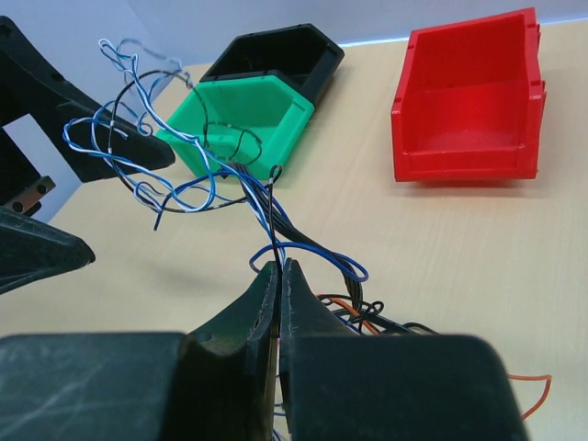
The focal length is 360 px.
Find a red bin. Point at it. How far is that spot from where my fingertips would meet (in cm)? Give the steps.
Where the fingertips would meet: at (283, 270), depth: about 14.9 cm
Red bin: at (469, 105), depth: about 41.3 cm
Forward = object depth - fingertip depth = 41.3 - 14.9 = 26.4 cm
Right of the fingertips: about 20.4 cm
Down from the fingertips: about -15.4 cm
Distance = sqrt(forward^2 + right^2 + down^2) = sqrt(26.4^2 + 20.4^2 + (-15.4)^2) = 36.7 cm
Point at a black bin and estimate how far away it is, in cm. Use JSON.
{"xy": [297, 54], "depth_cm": 55.6}
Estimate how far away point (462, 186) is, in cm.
35.5
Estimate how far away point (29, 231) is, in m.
0.142
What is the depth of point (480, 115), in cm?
39.7
